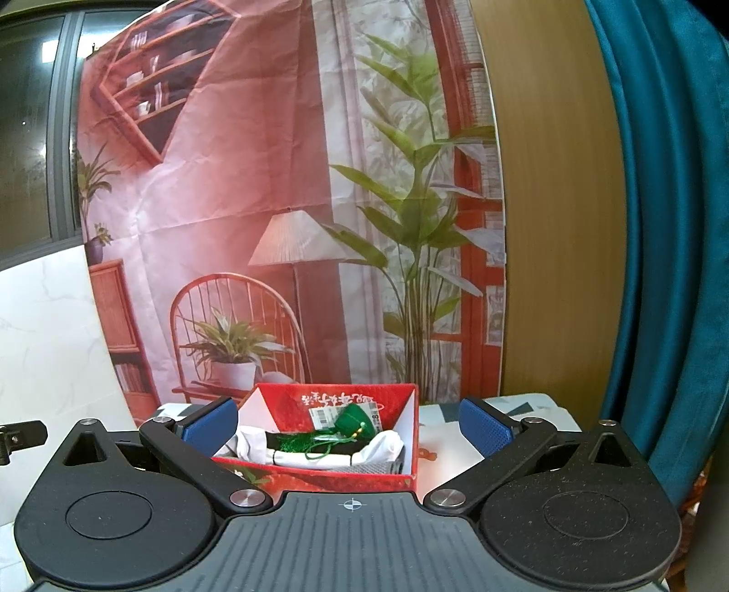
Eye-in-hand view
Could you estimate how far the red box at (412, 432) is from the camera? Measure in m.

0.467

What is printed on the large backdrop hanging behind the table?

It shows a room scene with a chair, a lamp and leafy plants.

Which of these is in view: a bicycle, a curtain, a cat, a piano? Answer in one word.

Curtain

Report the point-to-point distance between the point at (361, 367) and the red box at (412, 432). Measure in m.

0.414

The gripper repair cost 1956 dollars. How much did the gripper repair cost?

The gripper repair cost 1956 dollars.

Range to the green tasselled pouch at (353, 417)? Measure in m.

0.581

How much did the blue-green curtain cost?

I can't tell the curtain's price from the photo.

